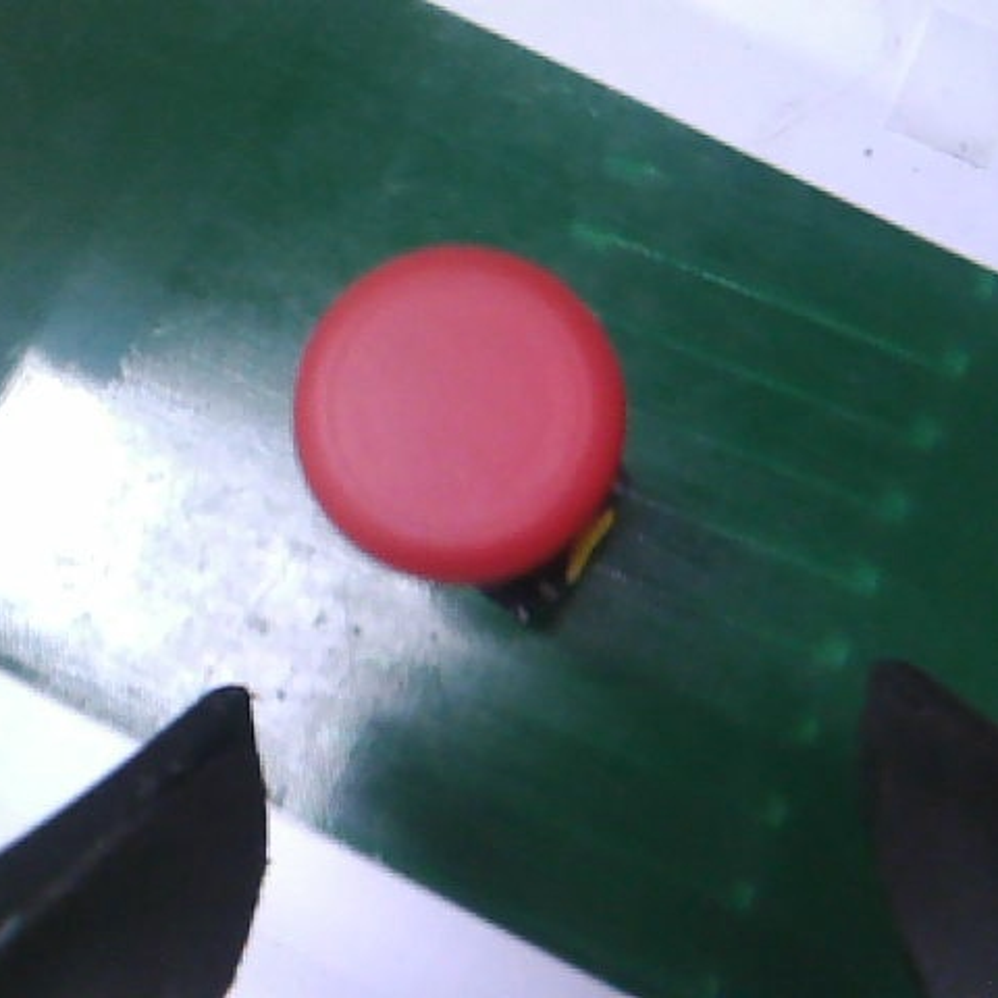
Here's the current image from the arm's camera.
Tell me how much farther the gripper must advance to line up with the red button at [460, 385].
Answer: 0.4 inches
Left or right of the claw is the red button at [460, 385]?
Options: right | left
Answer: left
vertical offset, wrist-cam image, gripper line to the red button at [460, 385]
Options: 1.6 inches up | 1.6 inches down
Answer: 1.6 inches up
